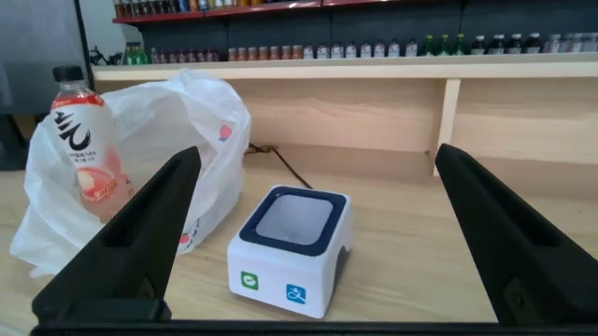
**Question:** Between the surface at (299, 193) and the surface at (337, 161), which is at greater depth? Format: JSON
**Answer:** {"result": "surface at (337, 161)"}

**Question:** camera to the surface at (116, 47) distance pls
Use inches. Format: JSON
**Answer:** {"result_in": 95.3}

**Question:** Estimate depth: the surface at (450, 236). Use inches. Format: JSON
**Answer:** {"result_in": 14.0}

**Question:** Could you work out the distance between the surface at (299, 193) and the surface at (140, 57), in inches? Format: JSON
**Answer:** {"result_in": 78.0}

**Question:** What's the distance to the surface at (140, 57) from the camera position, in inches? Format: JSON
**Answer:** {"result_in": 74.7}

